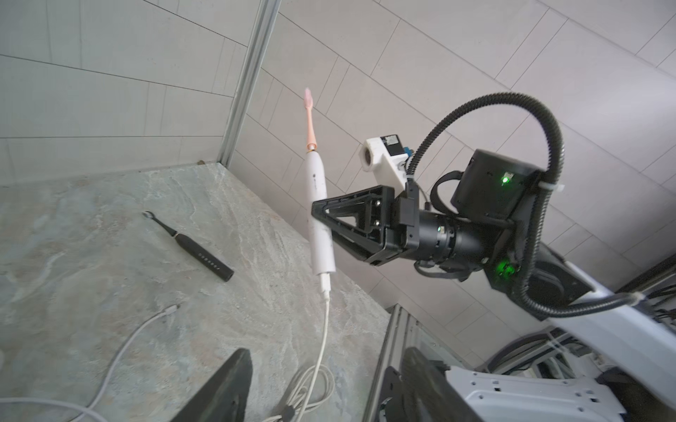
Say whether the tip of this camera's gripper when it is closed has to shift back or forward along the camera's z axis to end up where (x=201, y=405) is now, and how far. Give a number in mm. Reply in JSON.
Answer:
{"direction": "back", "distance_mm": 31}

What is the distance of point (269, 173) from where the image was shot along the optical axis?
0.75m

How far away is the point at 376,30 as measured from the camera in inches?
20.94

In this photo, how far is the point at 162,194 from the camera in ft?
1.79

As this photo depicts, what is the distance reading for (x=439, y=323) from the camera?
66.8cm

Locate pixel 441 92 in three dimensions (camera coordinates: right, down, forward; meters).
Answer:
(0.249, -0.266, 0.518)

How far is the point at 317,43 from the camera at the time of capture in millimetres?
586

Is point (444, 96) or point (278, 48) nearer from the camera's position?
point (444, 96)

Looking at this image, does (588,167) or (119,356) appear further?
(588,167)

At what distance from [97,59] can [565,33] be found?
0.82 meters

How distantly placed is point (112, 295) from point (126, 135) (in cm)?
33.3

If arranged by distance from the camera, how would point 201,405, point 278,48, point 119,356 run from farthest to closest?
1. point 278,48
2. point 119,356
3. point 201,405

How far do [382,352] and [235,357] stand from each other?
539 millimetres

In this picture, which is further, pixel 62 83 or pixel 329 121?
pixel 329 121

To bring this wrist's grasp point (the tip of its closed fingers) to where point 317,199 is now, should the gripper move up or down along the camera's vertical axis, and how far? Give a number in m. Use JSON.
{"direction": "up", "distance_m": 0.072}

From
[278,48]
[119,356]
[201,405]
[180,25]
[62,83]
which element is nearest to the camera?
[201,405]

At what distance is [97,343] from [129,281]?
9.6cm

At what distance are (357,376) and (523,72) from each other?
648 millimetres

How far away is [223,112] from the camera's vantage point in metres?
0.67

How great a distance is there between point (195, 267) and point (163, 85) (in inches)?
14.63

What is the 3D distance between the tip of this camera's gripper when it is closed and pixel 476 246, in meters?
0.22

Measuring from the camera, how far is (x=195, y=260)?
469 millimetres

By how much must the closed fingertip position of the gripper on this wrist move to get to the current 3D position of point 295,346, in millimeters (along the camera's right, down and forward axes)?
(-63, 172, 354)

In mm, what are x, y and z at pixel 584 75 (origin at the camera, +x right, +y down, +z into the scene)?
(466, -249, 430)

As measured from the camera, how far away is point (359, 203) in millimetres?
257

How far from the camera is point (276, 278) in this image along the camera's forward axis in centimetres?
54.0

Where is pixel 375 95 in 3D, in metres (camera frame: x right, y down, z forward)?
(0.112, -0.286, 0.570)
